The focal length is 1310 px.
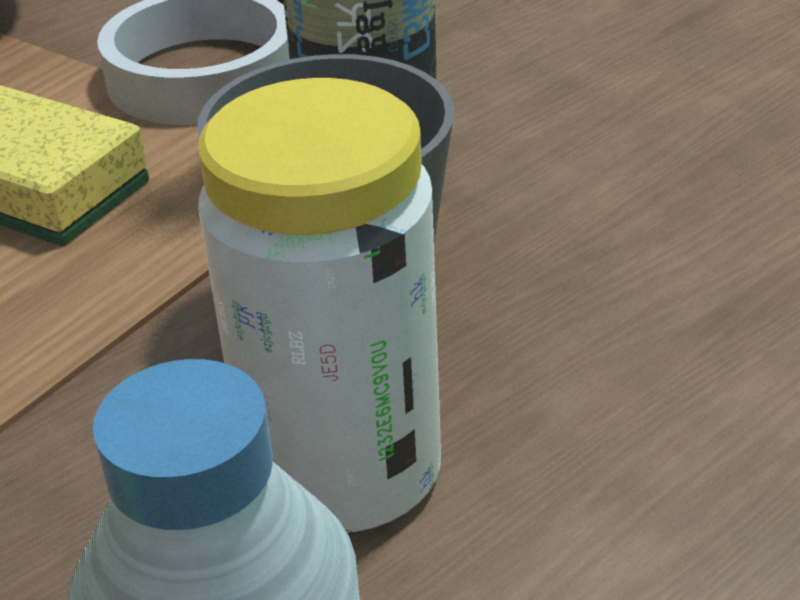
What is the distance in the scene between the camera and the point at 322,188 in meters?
0.319

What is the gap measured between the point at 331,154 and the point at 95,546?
125 millimetres

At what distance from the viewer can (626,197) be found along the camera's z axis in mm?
533

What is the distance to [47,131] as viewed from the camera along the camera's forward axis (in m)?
0.535

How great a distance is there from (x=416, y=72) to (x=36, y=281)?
6.65 inches

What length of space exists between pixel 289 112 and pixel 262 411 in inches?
5.39

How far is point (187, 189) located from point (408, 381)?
21.4 cm

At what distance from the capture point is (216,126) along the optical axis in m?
0.342

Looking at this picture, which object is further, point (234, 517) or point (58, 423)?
point (58, 423)

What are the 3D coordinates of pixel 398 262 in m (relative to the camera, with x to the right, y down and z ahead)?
(0.000, -0.010, 0.339)

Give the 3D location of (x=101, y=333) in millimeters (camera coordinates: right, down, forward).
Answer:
(-108, 12, 474)

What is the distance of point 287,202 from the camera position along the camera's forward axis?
0.320 meters

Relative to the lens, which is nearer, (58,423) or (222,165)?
(222,165)

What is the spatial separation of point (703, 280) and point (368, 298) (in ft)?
0.630

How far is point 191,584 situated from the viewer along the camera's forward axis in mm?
230

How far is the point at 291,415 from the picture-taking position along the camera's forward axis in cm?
36.2

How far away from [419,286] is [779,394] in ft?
0.500

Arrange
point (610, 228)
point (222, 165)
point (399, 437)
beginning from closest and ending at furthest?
point (222, 165)
point (399, 437)
point (610, 228)

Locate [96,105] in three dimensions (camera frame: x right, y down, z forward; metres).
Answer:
(-0.141, -0.090, 0.607)

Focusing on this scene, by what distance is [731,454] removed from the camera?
1.365ft

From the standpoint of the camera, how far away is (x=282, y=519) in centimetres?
23.9

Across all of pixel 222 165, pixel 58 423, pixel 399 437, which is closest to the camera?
pixel 222 165

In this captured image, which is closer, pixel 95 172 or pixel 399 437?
pixel 399 437
